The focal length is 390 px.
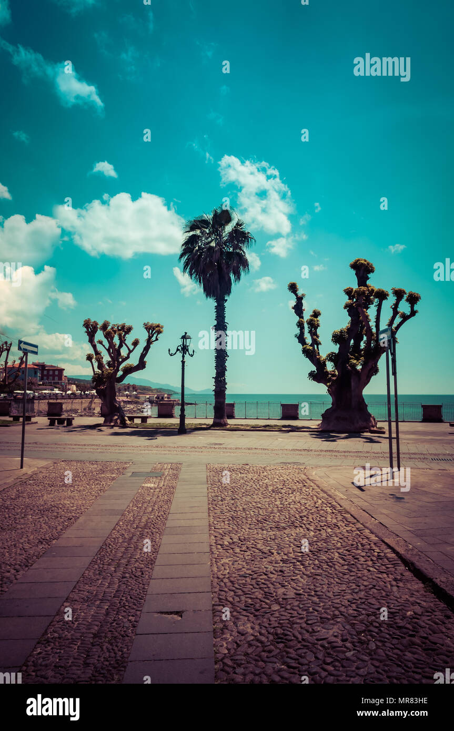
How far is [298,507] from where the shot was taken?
6.12 meters

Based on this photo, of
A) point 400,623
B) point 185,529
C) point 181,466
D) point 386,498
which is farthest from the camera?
point 181,466

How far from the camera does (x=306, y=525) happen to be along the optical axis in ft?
17.3

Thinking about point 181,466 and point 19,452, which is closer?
point 181,466

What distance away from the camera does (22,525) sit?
543 cm

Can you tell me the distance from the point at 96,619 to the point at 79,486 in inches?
203

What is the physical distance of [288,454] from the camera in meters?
12.2

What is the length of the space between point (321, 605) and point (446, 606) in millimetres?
1018

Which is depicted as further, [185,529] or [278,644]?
[185,529]

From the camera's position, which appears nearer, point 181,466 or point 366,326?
point 181,466

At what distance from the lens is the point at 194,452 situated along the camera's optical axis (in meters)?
12.7

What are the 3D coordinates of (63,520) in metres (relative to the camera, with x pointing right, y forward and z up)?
(-2.35, 5.63, -2.24)

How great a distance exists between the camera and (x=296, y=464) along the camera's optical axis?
10242 mm

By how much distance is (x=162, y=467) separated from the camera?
32.4 ft

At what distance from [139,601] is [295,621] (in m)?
1.34

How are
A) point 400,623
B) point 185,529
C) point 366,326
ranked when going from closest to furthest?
point 400,623
point 185,529
point 366,326

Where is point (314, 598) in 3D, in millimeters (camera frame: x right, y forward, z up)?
(760, 3373, -2014)

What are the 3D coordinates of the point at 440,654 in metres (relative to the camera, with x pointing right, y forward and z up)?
(1.43, 2.62, -1.94)

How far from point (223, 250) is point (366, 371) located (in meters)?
11.1

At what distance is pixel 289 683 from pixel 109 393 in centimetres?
2209

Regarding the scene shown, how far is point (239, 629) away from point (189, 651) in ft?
1.45

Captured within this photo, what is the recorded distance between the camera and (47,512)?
603cm

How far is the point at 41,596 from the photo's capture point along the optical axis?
3465 millimetres
